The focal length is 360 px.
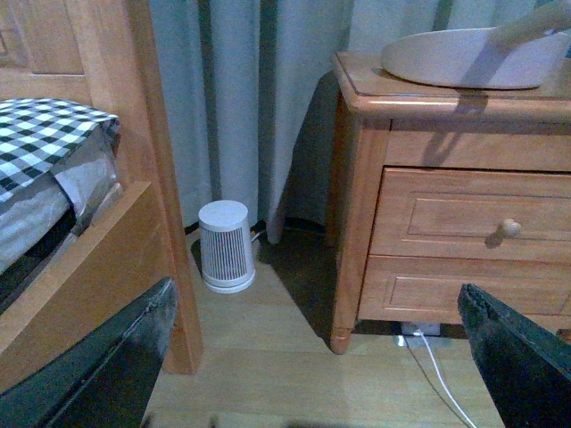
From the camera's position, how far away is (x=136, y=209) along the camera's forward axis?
396mm

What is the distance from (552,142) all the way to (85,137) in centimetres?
52.2

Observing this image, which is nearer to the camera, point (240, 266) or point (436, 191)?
point (436, 191)

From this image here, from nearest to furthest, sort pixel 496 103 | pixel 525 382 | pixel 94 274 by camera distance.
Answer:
1. pixel 525 382
2. pixel 94 274
3. pixel 496 103

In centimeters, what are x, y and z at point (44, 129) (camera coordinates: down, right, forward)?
(-7.9, -21.2, 31.0)

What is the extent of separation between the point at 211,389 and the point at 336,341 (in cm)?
24.4

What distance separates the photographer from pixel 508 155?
0.45 m

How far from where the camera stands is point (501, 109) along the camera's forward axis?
0.41m

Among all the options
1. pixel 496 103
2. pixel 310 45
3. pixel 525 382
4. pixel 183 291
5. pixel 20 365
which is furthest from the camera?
pixel 310 45

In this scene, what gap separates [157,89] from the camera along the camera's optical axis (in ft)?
1.38

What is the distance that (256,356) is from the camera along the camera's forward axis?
69.3 cm

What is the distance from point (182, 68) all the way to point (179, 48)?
0.04m

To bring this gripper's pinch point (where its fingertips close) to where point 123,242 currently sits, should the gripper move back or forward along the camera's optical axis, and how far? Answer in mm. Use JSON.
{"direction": "forward", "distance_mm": 263}

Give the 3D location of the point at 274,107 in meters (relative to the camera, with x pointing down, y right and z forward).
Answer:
(-0.249, -0.024, 0.793)

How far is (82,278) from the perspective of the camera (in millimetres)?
292

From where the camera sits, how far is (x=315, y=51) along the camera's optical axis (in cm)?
74.9

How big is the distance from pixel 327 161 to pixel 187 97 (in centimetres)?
35.5

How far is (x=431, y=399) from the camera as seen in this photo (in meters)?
0.62

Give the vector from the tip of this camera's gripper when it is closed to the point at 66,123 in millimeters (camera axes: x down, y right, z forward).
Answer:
(-110, -211, 224)

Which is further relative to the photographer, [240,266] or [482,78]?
[240,266]

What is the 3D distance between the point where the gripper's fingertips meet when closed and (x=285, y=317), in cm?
69.8

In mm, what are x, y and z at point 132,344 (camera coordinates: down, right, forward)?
(27, -33, 76)

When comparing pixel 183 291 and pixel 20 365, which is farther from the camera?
pixel 183 291

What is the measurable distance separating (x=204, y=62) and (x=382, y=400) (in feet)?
2.48

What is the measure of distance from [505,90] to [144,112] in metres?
0.43

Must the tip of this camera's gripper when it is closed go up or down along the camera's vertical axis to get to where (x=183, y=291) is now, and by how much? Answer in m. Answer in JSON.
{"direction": "down", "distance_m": 0.088}

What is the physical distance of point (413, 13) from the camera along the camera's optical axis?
2.173 feet
